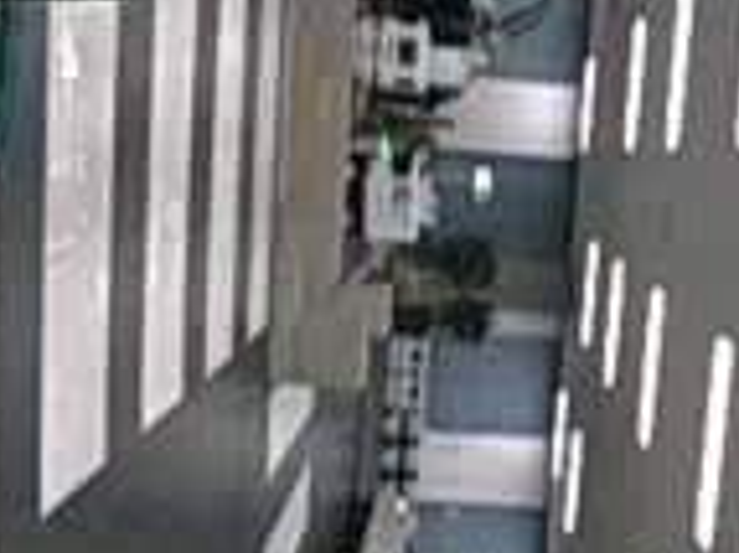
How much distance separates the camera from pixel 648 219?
9383mm

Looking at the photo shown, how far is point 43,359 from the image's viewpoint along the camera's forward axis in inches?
124.69

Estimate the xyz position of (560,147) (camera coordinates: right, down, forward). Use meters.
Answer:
(2.487, -1.660, 14.274)

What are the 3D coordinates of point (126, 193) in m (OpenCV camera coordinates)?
(-0.749, -0.260, 3.775)

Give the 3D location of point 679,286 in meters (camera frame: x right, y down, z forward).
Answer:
(2.262, 0.072, 7.920)

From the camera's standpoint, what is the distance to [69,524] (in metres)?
3.439

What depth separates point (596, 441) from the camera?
11153 mm

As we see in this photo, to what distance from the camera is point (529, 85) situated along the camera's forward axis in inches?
560.03

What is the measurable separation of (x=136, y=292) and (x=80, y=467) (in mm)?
701

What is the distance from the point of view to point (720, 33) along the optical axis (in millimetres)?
7272

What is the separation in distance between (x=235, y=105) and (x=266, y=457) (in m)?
2.403

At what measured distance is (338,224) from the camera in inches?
294.29

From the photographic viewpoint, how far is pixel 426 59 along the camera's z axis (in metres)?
9.604

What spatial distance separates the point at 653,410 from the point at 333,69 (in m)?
3.571

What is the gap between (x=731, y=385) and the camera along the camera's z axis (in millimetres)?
6223

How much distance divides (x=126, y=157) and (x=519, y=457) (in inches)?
464.20

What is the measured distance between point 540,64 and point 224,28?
32.006 ft

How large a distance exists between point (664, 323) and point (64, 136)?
6056mm
